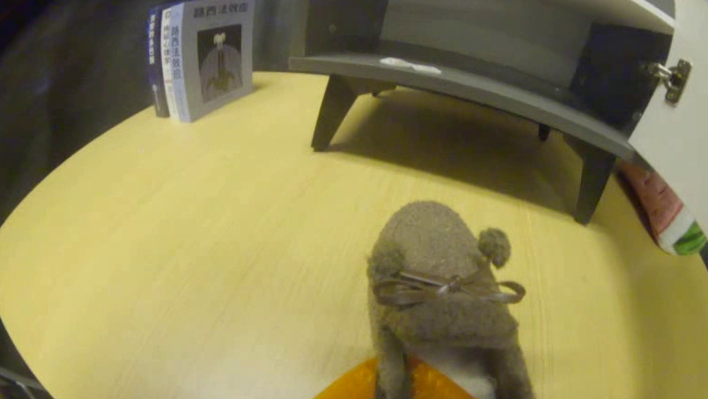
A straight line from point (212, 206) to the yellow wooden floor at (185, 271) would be 8 cm long.
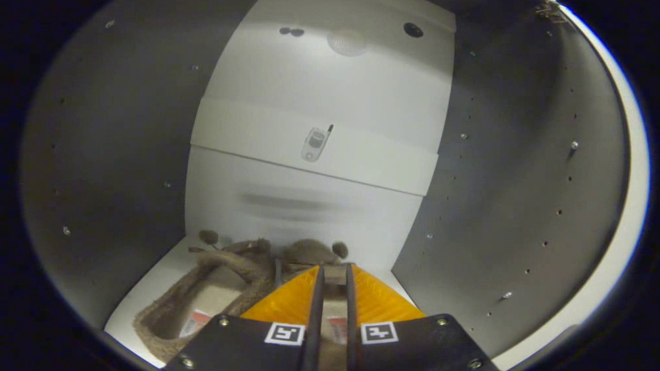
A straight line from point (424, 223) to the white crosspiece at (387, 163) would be 11 cm long.
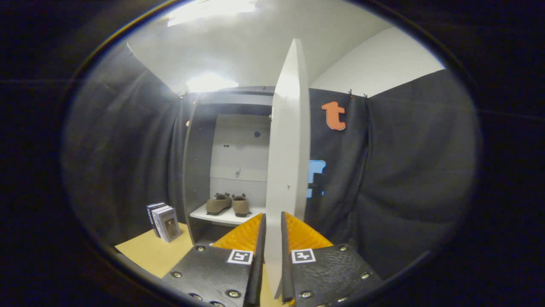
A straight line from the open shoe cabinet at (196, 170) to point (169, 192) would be 67 cm long.
